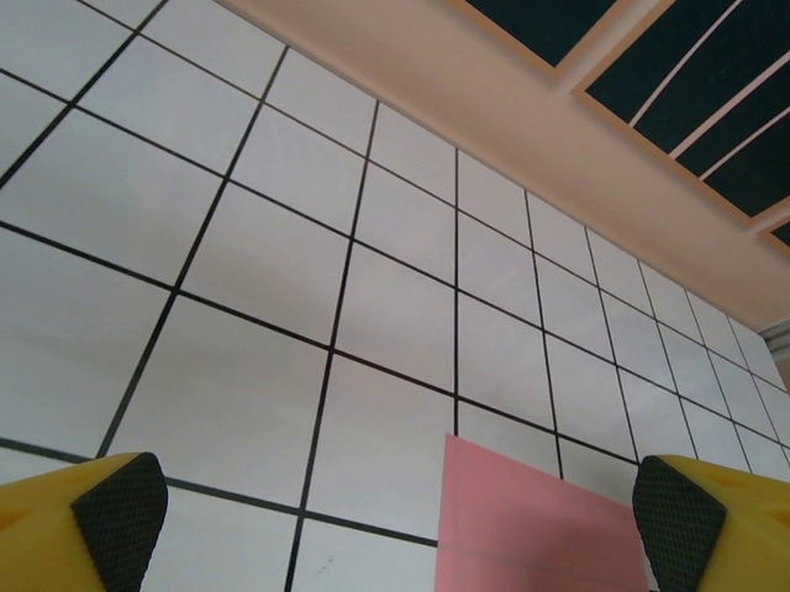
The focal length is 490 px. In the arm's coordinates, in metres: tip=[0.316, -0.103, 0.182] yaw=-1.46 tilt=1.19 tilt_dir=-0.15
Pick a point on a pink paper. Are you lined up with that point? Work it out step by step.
Pink paper: at (520, 529)
Spot straight below the gripper: (182, 579)
Gap right in the picture ≈ 0.205 m
Gap up in the picture ≈ 0.044 m
Picture right, in the arm's axes = (cos(yaw), sin(yaw)) = (cos(-1.46), sin(-1.46)) = (0.111, -0.994)
Picture up, in the arm's axes = (-sin(yaw), cos(yaw)) = (0.994, 0.111)
Move = gap right × picture right + gap up × picture up = 0.205 × (0.111, -0.994) + 0.044 × (0.994, 0.111) = (0.066, -0.199) m
Target = tip + move = (0.316, -0.103) + (0.066, -0.199) = (0.382, -0.302) m
Distance to move = √(0.066² + (-0.199)²) = 0.210 m
Lined up (within 0.02 m)? 0.210 ≥ 0.02, so no
